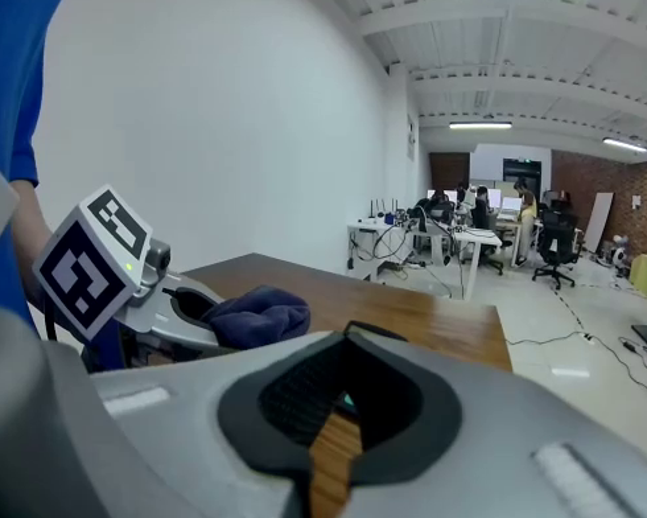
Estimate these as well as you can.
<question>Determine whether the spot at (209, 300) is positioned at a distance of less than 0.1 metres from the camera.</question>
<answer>No.</answer>
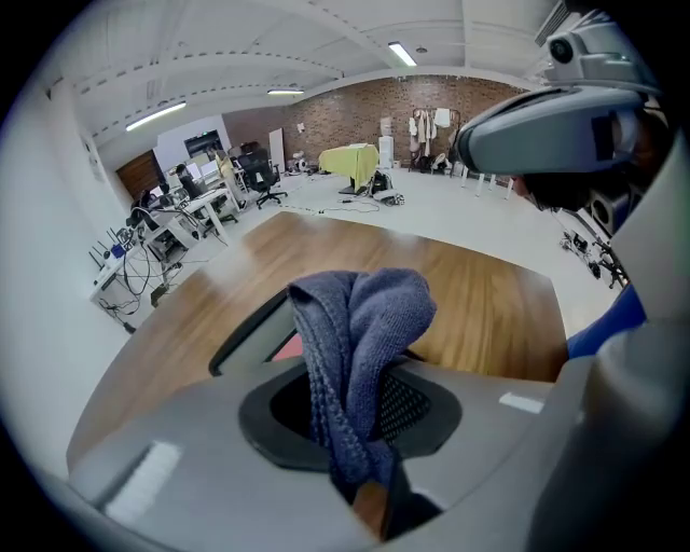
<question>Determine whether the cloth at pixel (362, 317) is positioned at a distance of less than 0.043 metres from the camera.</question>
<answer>No.</answer>
